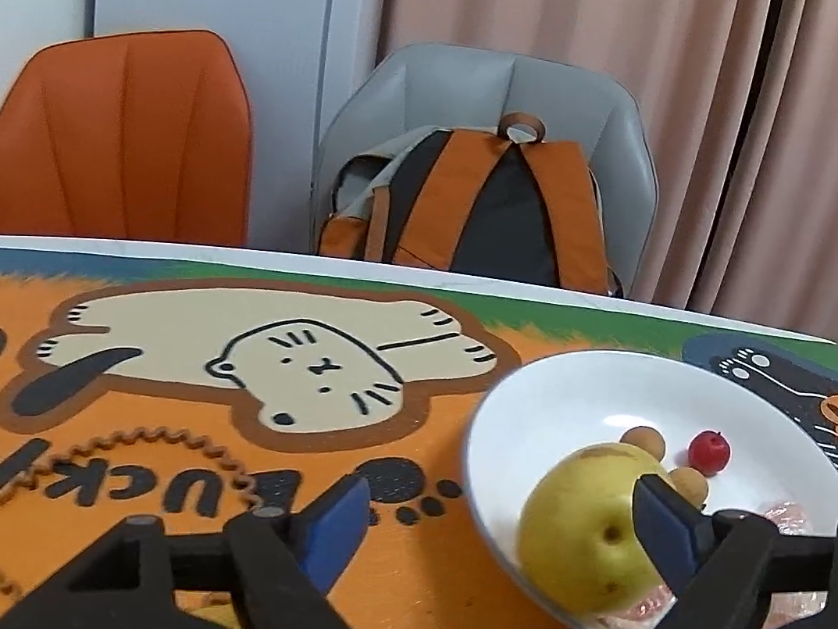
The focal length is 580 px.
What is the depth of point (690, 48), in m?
1.34
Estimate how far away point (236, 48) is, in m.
0.85
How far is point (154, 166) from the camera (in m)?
0.82
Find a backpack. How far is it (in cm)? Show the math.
Pixel: (463, 201)
Endpoints: (340, 172), (600, 209)
Size in pixels = √((600 − 340)² + (209 − 172)²) = 263 px
Actual size ≈ 34.6 cm
Distance from the camera = focal length × actual size / size in pixels = 580 × 34.6 / 263 = 76.3 cm
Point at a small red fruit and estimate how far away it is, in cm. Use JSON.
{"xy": [711, 452], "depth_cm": 30.7}
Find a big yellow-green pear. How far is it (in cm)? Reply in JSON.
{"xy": [580, 550], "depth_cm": 17.7}
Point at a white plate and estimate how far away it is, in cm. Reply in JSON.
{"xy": [558, 405], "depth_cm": 31.5}
